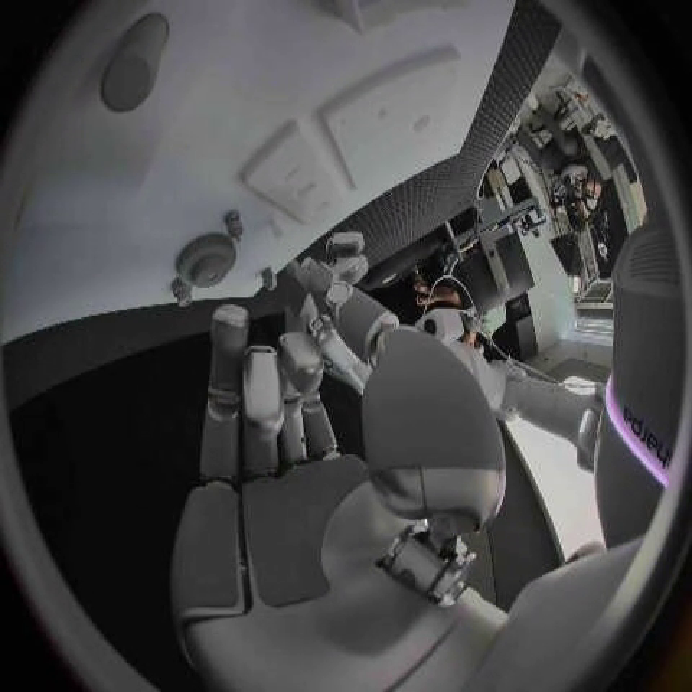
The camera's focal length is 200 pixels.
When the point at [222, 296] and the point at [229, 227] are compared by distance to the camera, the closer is the point at [229, 227].
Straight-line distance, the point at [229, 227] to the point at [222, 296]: 14.9 cm.
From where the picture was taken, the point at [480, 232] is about 94.9 cm away.
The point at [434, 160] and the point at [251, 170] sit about 23.2 cm from each other.
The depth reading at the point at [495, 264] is 95.1 cm.
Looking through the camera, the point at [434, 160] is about 19.8 cm away.
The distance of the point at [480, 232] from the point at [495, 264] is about 18.2 cm.
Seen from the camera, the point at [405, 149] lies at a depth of 16.0 cm.
